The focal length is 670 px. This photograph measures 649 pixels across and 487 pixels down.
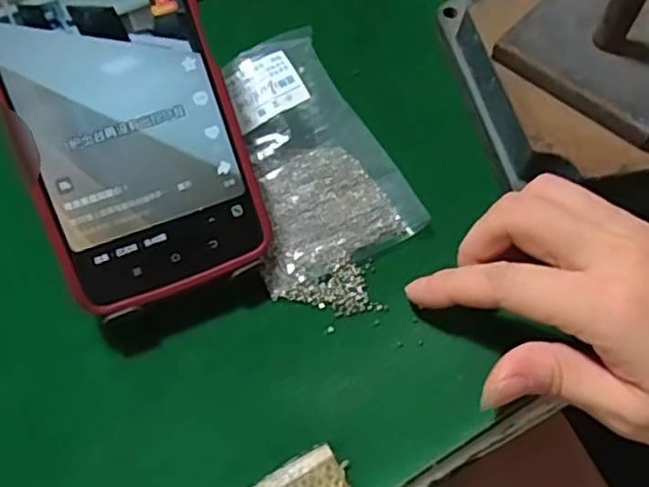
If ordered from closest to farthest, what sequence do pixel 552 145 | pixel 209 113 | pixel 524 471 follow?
pixel 209 113 → pixel 552 145 → pixel 524 471

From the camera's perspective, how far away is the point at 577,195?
0.26 metres

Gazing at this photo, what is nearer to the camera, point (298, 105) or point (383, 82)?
point (298, 105)

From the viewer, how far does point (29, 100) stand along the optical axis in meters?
0.24

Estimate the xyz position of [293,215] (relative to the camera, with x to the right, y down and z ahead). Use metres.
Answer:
(-0.014, -0.012, 0.300)

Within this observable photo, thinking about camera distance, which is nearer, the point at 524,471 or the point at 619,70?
the point at 619,70

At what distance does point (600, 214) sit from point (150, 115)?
0.18m

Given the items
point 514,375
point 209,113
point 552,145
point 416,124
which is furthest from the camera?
point 416,124

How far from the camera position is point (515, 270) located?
253 mm

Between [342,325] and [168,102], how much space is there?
11.5 cm

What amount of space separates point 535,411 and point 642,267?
0.07m

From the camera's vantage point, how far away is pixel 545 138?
0.30 meters

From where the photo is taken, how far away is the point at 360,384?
0.894 feet

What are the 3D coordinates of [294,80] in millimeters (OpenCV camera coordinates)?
(-14, -75, 309)

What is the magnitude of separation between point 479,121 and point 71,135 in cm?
19.2

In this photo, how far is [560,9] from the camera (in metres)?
0.33

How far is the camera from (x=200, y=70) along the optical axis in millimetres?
262

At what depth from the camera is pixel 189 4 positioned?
0.844 feet

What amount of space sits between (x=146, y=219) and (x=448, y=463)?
0.490 ft

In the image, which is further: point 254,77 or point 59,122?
point 254,77

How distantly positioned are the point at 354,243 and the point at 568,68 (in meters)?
0.13

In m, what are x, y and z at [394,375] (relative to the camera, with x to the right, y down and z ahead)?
(0.028, 0.054, 0.275)

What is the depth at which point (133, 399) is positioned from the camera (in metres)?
0.27
